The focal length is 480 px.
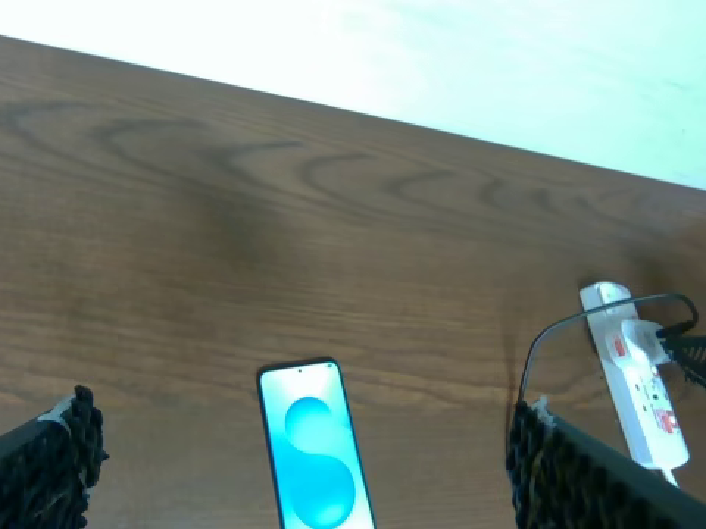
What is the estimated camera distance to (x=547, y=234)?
25.19 inches

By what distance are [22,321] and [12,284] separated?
1.27 inches

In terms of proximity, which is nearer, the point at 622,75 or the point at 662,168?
the point at 622,75

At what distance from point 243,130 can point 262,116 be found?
0.104 feet

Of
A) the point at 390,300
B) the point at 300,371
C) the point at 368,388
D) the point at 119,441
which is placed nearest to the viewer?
the point at 119,441

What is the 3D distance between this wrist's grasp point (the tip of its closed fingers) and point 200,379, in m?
0.317

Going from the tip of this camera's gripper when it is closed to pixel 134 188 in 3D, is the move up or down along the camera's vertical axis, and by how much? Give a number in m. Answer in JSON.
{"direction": "up", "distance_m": 0.105}

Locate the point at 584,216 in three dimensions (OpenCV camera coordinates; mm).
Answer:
(318, -66, 689)

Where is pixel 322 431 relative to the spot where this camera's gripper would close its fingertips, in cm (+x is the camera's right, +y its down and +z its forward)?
(-1.6, 10.6, 30.6)

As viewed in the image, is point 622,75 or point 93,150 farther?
point 622,75

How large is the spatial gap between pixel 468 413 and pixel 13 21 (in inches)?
22.93

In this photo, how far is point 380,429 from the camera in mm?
431

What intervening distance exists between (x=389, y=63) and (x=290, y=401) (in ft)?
1.230

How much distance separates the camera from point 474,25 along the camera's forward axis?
0.503 meters

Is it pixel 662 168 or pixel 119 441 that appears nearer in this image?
pixel 119 441

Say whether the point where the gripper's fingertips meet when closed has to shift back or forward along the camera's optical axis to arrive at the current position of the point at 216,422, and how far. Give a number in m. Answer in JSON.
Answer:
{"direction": "forward", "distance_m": 0.281}

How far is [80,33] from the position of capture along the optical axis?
44.9 centimetres

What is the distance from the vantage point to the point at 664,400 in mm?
555

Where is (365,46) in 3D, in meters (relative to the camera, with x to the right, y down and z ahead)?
(0.012, -0.232, 0.509)

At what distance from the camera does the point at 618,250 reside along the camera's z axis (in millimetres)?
687

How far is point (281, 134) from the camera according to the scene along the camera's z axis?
529mm

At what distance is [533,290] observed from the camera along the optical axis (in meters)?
0.586

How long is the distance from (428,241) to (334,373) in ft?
0.664

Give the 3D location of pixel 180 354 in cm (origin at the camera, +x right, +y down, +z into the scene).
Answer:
(-14.4, 7.5, 38.5)

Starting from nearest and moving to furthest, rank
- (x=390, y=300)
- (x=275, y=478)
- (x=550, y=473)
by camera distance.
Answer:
1. (x=550, y=473)
2. (x=275, y=478)
3. (x=390, y=300)

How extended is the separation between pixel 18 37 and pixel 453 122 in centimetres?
50.1

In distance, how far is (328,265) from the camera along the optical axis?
482 mm
